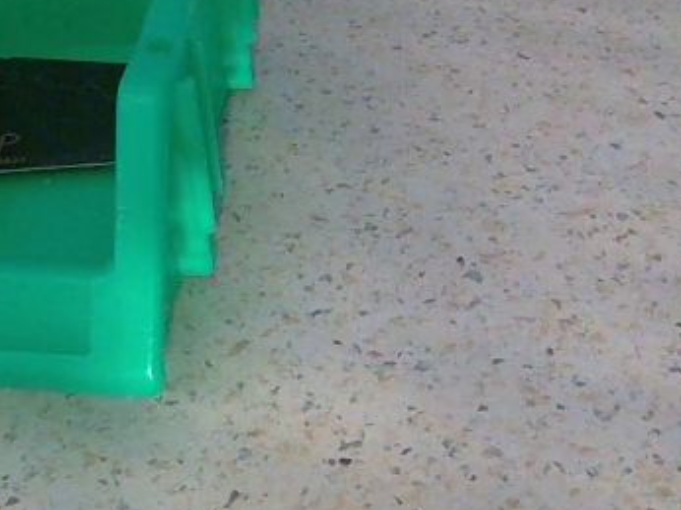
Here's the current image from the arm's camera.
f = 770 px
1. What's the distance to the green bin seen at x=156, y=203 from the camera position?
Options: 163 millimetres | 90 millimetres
163 millimetres
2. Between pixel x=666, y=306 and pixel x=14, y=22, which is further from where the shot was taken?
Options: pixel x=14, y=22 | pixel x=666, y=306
pixel x=14, y=22
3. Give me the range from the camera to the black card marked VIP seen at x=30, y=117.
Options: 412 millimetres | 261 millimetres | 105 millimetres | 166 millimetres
261 millimetres
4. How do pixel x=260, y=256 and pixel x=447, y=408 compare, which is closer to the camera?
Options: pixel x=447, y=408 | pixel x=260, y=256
pixel x=447, y=408
